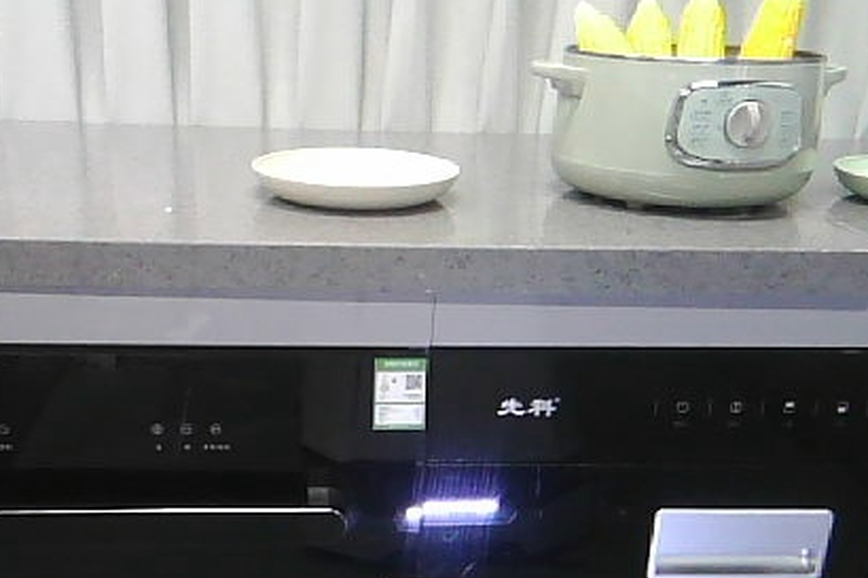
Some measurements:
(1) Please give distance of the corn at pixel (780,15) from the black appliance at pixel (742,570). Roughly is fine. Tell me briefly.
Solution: Around 53 centimeters, point to point.
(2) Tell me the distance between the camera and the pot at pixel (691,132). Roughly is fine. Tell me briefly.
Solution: Looks like 91 centimeters.
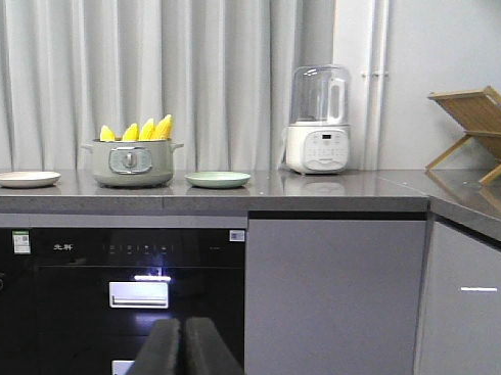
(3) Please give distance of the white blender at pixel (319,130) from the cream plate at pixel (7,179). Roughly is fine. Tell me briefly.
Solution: Around 102 centimeters, point to point.
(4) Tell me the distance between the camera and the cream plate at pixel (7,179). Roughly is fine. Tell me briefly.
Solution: Looks like 149 centimeters.
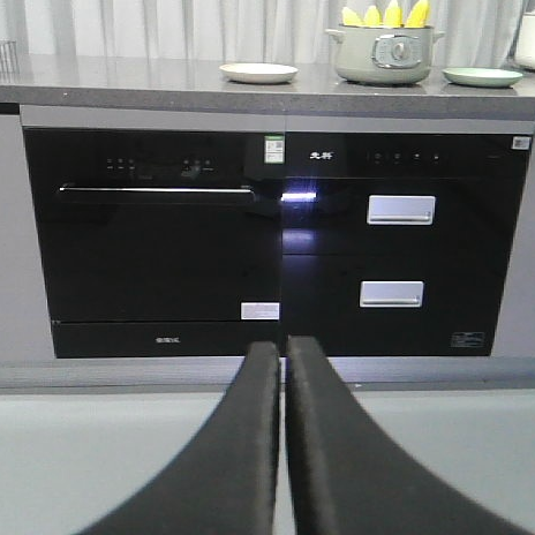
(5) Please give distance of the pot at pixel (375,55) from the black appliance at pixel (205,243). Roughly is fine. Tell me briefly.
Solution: Around 61 centimeters, point to point.
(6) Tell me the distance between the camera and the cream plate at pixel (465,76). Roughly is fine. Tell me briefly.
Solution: Looks like 143 centimeters.
